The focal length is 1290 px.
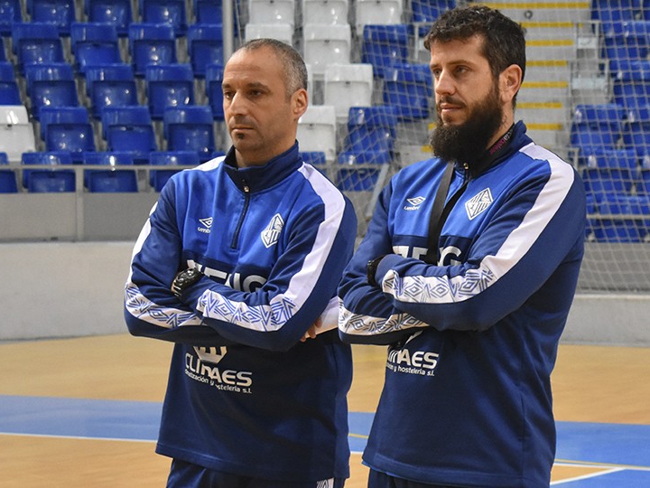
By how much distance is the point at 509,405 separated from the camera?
118 inches

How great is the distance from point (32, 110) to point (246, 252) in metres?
11.8

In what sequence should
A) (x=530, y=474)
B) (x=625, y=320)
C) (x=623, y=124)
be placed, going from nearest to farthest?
1. (x=530, y=474)
2. (x=625, y=320)
3. (x=623, y=124)

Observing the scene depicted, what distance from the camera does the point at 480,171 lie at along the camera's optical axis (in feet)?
10.6

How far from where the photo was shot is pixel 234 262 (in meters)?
3.59

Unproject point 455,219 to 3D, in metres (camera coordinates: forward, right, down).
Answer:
(3.17, 0.32, -0.06)

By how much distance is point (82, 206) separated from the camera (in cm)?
1235

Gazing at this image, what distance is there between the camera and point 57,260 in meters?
12.3

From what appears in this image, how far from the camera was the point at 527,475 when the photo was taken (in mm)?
2991

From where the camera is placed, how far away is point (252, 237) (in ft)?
11.7

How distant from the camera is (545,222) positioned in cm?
306

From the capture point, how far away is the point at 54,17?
633 inches

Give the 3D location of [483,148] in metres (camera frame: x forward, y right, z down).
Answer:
(3.20, 0.39, -0.24)

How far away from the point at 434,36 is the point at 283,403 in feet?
3.42

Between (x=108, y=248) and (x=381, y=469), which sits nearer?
(x=381, y=469)

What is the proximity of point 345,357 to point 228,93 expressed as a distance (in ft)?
2.65

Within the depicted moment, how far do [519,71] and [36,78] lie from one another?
40.2 ft

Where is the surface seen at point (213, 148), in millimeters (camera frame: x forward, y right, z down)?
(14271, -1230, -1051)

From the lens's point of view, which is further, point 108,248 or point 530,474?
point 108,248

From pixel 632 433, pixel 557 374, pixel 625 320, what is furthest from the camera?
pixel 625 320

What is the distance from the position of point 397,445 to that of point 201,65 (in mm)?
12722

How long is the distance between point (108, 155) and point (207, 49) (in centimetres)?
255

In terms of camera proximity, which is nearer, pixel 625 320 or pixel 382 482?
pixel 382 482
